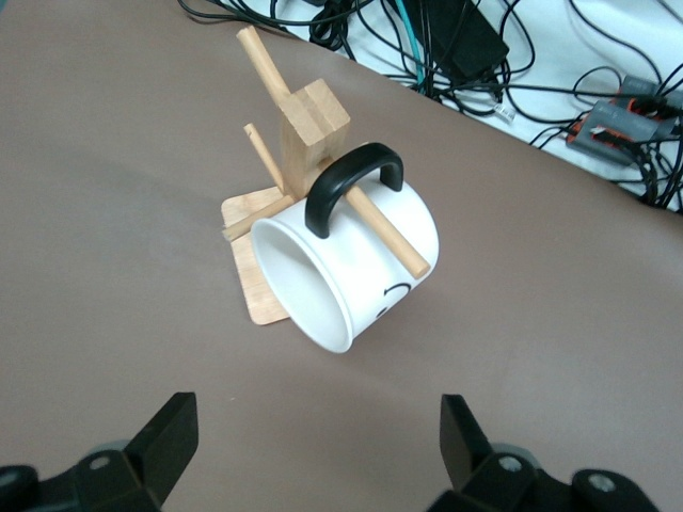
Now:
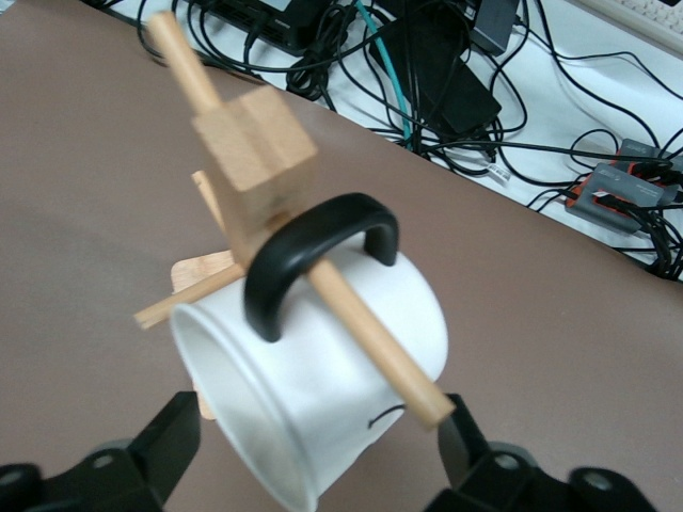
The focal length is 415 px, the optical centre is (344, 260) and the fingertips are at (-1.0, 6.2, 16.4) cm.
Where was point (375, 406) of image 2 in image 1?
[389, 281]
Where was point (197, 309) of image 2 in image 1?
[275, 221]
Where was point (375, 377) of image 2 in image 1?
[388, 260]
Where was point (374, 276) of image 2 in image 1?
[387, 198]
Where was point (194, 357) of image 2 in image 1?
[266, 257]
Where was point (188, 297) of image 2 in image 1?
[262, 216]
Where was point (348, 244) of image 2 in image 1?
[369, 177]
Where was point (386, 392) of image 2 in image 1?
[392, 272]
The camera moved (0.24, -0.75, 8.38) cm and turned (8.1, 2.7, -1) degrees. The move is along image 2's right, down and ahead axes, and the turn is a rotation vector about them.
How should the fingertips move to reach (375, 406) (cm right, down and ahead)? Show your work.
Same point in image 1: (389, 281)
Lens distortion: small
With the camera's turn undone = (389, 281) rotated by (-8.1, -2.7, 1) degrees = (369, 341)
Disparity in y = 341 - 406 = -65 px
Pixels from centre = 341 - 260 = 81 px
Depth = (focal length * move down - pixels from centre * move ahead) / disparity = (415 * (-0.75) - 81 * 8.38) / (-65) = (-311.25 - 678.78) / (-65) = -990.03 / (-65) = 15.2 cm
Right of the camera = (x - centre x) * depth / focal length = (375 - 344) * 15.2 / 415 = 1.1 cm
Down from the camera = (y - centre y) * depth / focal length = (406 - 260) * 15.2 / 415 = 5.3 cm
From the fingertips = (right, down, depth) - fingertips = (1.1, 5.3, 15.2) - (-1.0, 6.2, 16.4) = (2.1, -0.9, -1.2) cm
Between the fingers? maybe
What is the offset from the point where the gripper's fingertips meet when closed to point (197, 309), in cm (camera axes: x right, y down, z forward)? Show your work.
Same point in image 1: (275, 221)
Lens distortion: small
With the camera's turn undone = (275, 221) rotated by (-8.1, -2.7, 1) degrees = (255, 278)
Disparity in x = 255 - 197 = 58 px
Pixels from centre = 255 - 344 = -89 px
Depth = (focal length * move right - pixels from centre * move ahead) / disparity = (415 * 0.24 - (-89) * 8.38) / 58 = (99.6 - (-745.82)) / 58 = 845.42 / 58 = 14.6 cm
Right of the camera = (x - centre x) * depth / focal length = (197 - 344) * 14.6 / 415 = -5.2 cm
Down from the camera = (y - centre y) * depth / focal length = (309 - 260) * 14.6 / 415 = 1.7 cm
From the fingertips = (right, down, depth) - fingertips = (-5.2, 1.7, 14.6) - (-1.0, 6.2, 16.4) = (-4.2, -4.5, -1.8) cm
Between the fingers? no
